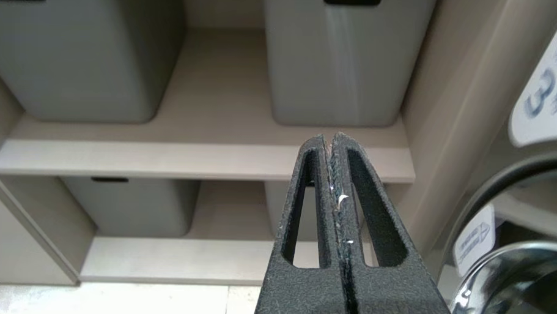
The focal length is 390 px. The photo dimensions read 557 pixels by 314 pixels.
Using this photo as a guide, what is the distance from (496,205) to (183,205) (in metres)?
0.74

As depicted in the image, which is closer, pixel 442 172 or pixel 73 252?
pixel 442 172

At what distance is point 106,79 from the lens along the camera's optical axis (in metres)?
0.66

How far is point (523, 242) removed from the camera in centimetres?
34.3

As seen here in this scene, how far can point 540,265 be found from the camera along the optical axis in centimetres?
34.4

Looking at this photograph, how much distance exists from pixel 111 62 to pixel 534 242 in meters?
0.61

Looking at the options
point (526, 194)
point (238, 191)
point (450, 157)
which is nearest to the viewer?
point (526, 194)

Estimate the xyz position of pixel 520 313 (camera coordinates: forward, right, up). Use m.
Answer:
(0.398, 0.253, -0.162)

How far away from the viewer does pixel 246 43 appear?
91.9 centimetres

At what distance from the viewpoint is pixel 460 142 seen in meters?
0.51

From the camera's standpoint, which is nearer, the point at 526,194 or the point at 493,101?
the point at 526,194

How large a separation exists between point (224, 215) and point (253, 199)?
93mm

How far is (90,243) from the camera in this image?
1.02 meters

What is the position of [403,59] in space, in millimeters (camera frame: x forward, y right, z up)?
(603, 194, 151)

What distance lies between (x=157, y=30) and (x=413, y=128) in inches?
19.22

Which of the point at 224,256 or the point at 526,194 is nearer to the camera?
the point at 526,194

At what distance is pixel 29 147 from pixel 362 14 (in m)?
0.60

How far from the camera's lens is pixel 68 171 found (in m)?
0.69

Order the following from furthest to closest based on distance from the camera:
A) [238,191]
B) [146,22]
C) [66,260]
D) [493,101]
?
[238,191] > [66,260] > [146,22] > [493,101]

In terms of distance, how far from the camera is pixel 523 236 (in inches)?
13.50

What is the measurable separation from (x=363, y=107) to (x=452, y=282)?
33.0cm

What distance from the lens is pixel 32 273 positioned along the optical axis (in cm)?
93.9

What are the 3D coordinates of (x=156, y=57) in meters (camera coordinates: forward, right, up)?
(0.739, -0.219, 0.182)
